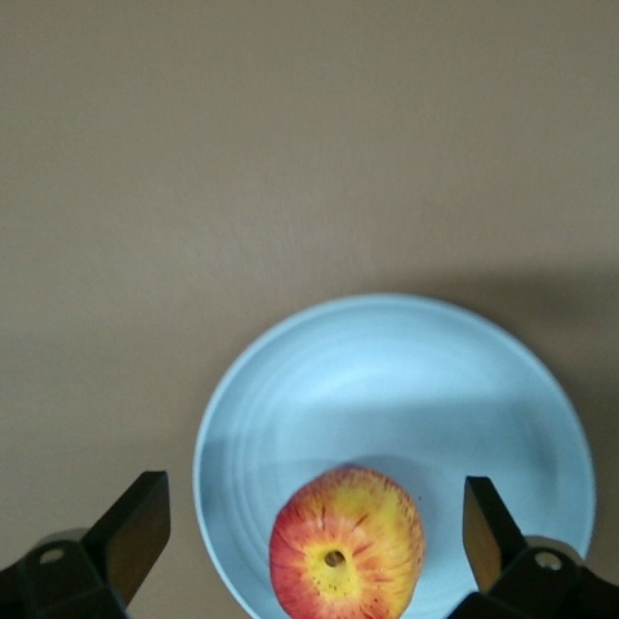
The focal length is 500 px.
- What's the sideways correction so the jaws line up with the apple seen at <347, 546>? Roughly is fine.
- Approximately 10mm right.
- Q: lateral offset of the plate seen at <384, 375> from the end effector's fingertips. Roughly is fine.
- It comes to 30mm right.
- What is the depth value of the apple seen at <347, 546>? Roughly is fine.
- Roughly 216mm from the viewpoint.
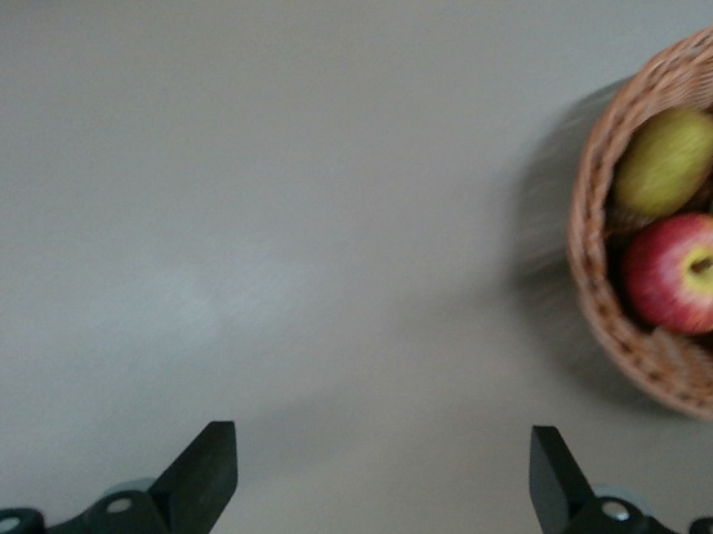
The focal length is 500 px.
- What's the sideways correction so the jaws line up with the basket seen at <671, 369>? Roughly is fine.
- Approximately 164mm right.
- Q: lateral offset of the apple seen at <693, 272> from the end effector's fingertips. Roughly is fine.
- It comes to 172mm right.
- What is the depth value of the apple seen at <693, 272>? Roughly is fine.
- Roughly 290mm from the viewpoint.
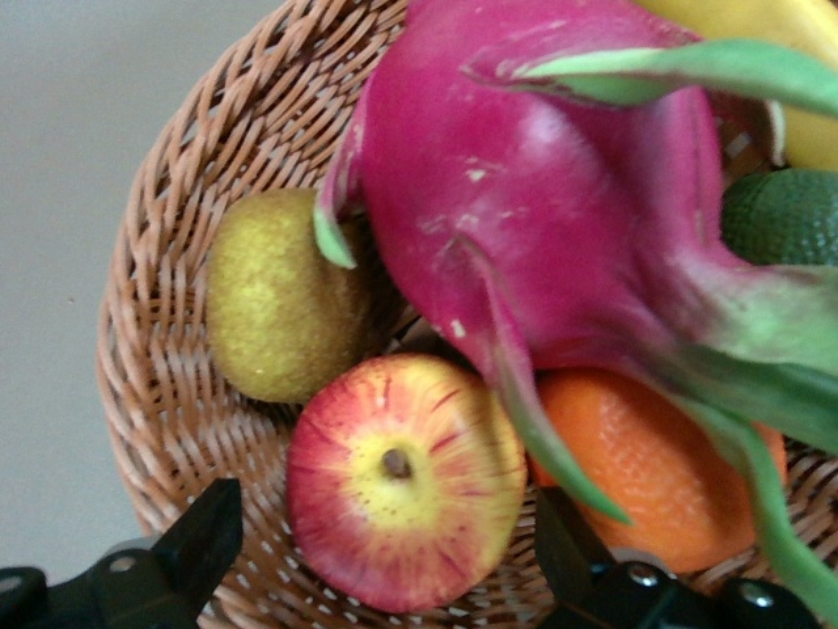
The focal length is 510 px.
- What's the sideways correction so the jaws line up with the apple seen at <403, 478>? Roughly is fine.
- Approximately 5mm right.
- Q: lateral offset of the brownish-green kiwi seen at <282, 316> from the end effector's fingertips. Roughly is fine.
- It comes to 30mm left.
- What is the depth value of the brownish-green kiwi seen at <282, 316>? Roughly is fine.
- Roughly 147mm from the viewpoint.
